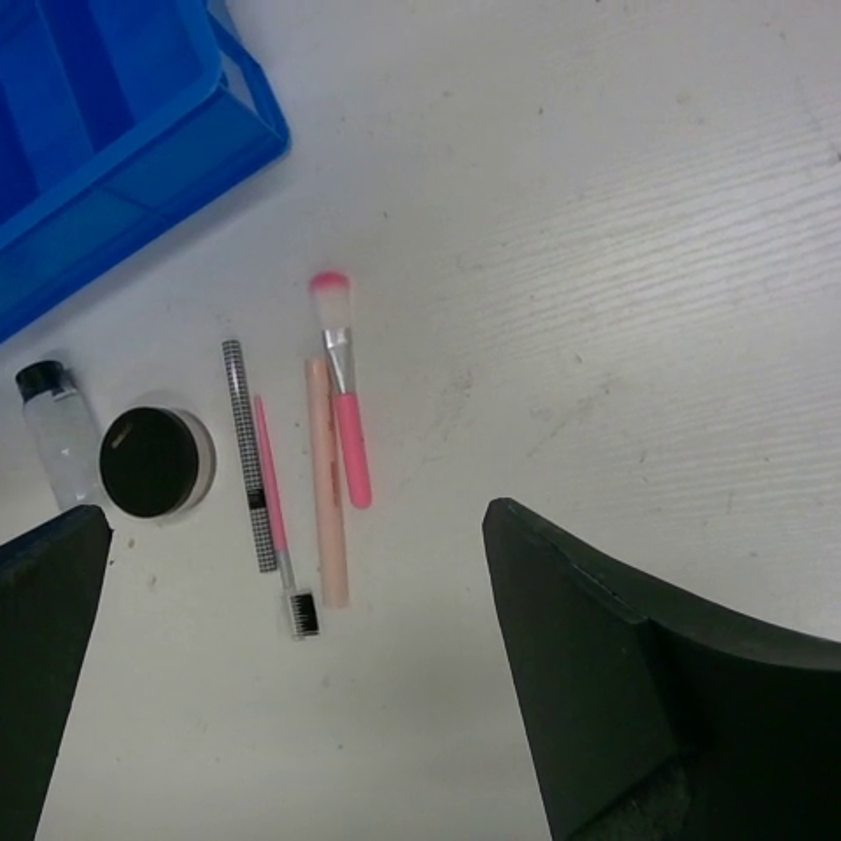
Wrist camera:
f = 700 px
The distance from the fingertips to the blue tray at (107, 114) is 32 cm.
